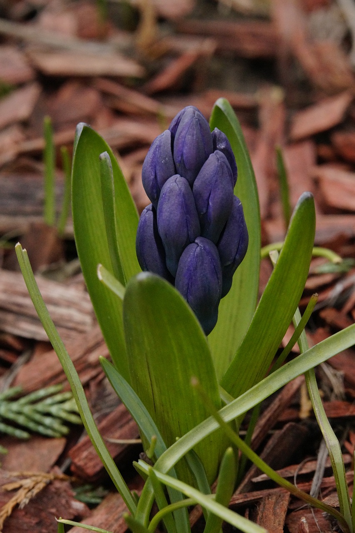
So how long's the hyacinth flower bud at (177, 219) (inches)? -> about 1.1 inches
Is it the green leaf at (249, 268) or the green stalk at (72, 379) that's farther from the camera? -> the green leaf
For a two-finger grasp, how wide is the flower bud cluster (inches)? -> about 1.1 inches
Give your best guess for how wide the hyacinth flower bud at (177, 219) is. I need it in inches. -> about 0.4 inches
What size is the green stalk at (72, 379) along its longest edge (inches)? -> about 3.2 inches
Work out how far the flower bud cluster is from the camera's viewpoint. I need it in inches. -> about 8.7 inches
